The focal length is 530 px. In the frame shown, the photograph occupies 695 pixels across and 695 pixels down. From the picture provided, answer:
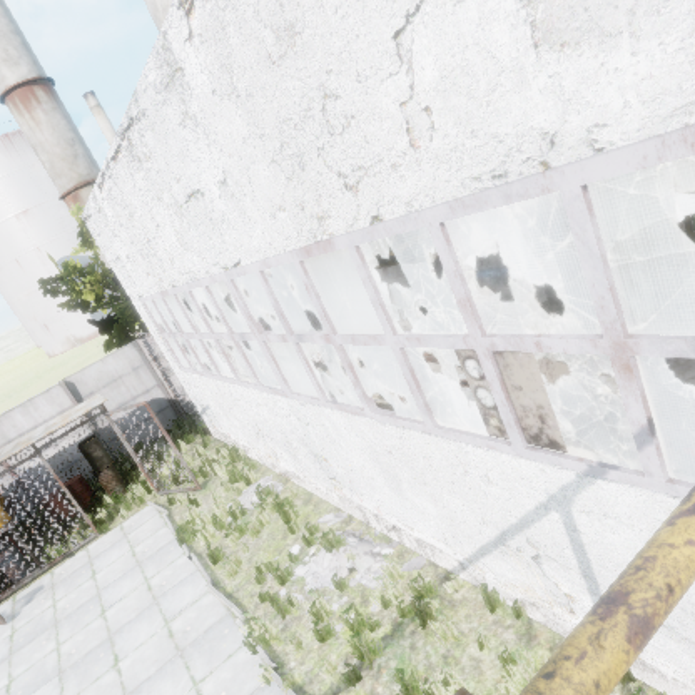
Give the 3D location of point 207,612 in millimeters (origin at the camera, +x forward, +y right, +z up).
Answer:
(9387, -2538, -4831)

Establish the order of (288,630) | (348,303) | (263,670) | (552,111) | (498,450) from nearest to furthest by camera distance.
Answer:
(552,111), (498,450), (263,670), (288,630), (348,303)

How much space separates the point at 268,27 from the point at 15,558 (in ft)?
49.3

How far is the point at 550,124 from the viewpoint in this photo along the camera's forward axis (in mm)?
3208

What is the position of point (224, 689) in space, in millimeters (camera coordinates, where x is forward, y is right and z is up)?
(7557, -1815, -5055)

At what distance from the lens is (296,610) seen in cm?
845

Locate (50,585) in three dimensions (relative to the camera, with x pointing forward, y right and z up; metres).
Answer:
(13.07, -7.52, -6.06)

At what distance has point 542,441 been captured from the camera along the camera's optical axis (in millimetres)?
4828

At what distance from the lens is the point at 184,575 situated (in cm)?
1085

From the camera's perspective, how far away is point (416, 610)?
7.17 meters

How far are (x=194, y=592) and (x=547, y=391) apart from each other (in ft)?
28.0

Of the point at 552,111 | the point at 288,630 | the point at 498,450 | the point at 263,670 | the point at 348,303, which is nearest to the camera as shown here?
the point at 552,111

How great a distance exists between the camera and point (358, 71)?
4.20 meters

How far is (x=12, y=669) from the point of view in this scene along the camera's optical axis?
10375mm

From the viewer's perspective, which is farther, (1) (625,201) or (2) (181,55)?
(1) (625,201)

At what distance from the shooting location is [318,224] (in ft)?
18.9

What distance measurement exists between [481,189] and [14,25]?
7099 centimetres

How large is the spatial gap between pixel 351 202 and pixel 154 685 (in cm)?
811

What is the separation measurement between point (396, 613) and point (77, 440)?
15763mm

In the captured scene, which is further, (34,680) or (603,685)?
(34,680)

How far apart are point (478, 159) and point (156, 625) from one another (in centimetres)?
989

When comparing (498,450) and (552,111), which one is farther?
(498,450)

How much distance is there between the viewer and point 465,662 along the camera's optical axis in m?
6.36
